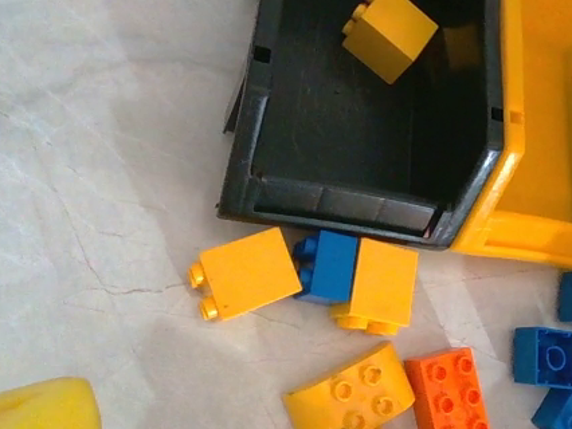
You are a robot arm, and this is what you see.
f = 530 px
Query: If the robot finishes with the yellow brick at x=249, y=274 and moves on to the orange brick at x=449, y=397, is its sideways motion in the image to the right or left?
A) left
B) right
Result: B
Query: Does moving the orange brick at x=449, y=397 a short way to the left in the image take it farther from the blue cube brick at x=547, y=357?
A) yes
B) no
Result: A
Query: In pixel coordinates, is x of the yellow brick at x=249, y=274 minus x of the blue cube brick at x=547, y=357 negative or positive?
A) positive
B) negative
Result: B
